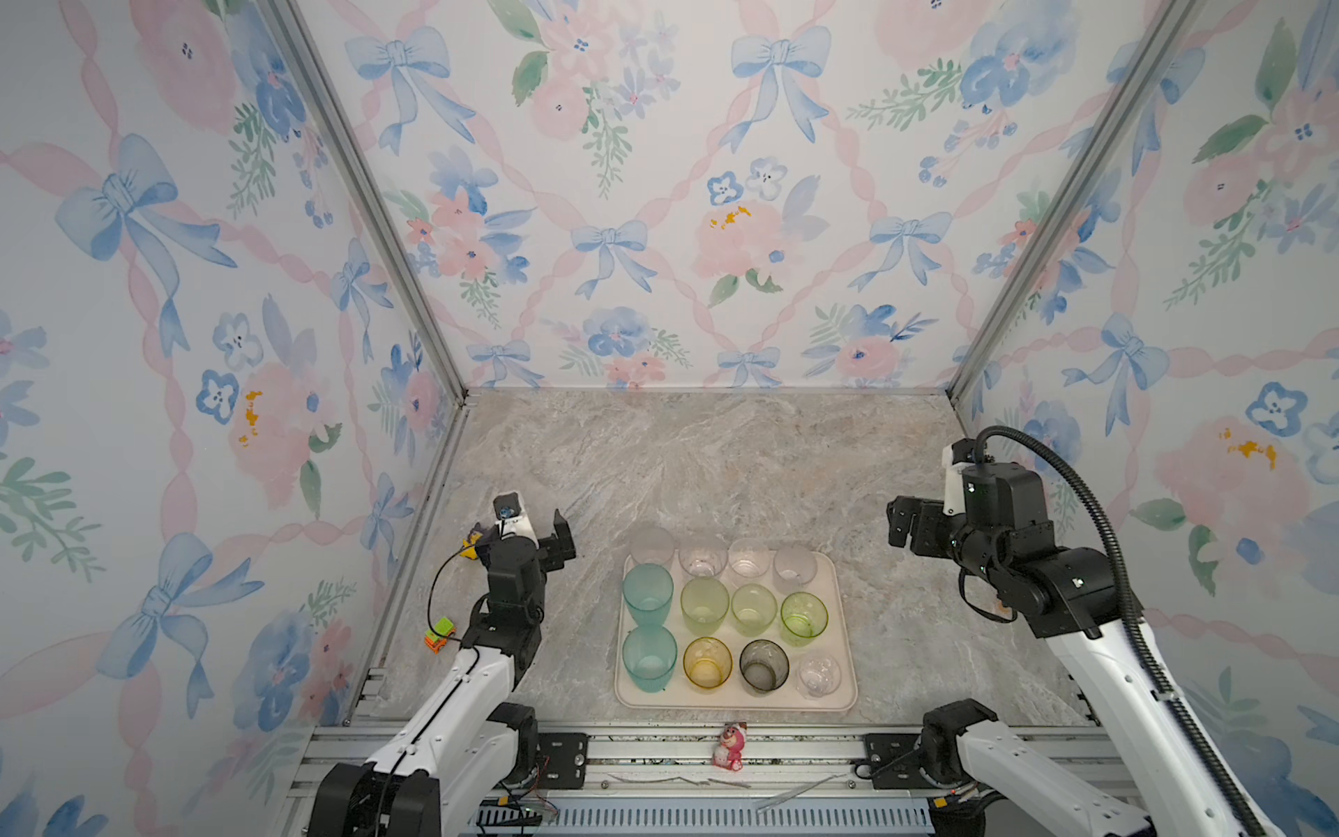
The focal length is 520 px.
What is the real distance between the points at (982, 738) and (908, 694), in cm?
20.5
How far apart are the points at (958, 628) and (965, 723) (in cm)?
27.0
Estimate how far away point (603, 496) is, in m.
1.060
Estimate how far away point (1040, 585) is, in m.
0.462
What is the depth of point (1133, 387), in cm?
79.5
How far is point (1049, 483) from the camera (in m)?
0.972
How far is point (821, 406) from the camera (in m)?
1.228
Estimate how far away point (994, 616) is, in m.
0.566
